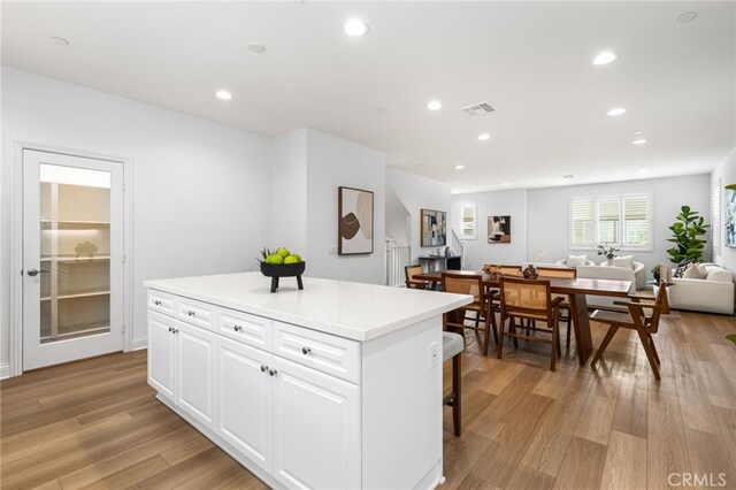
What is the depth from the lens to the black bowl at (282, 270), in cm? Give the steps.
Opposite edges: (260, 269), (305, 269)
Real size across the view ≈ 27.4 cm
Size in the image = 305 − 260 = 45 px
Focal length ≈ 360 px
Distance from the camera = focal length × real size / size in the image = 360 × 27.4 / 45 = 219.2 cm
